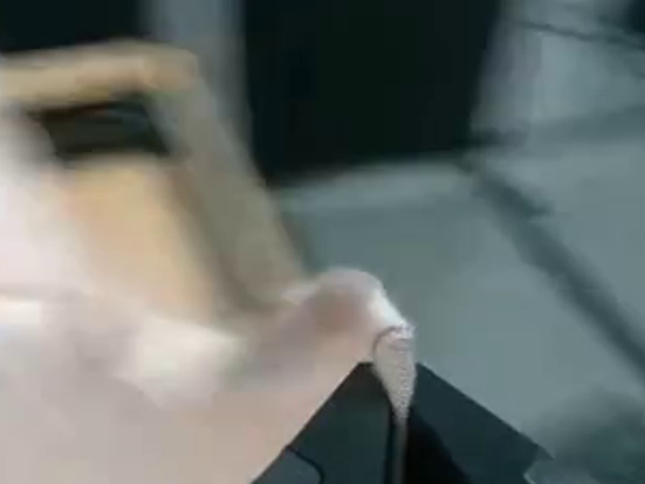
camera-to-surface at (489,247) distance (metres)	1.8
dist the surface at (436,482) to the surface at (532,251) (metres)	1.8
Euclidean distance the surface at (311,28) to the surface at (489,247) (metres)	0.8
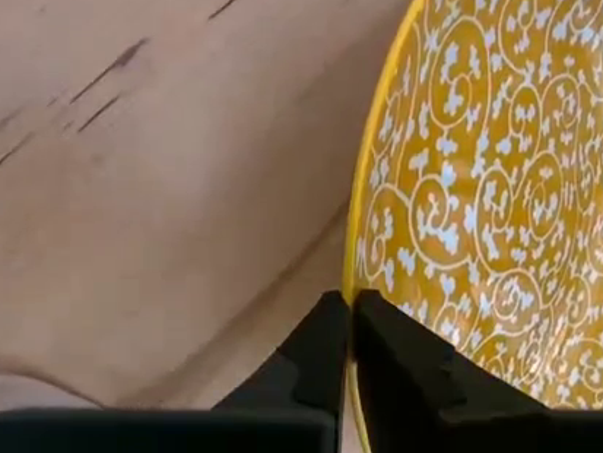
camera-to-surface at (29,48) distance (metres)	0.1
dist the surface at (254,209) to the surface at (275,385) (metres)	0.1
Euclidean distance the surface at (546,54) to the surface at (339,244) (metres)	0.1
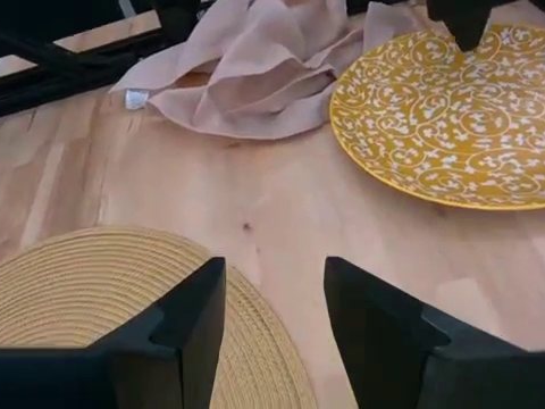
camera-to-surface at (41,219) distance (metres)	0.3
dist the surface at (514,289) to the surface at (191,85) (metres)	0.3
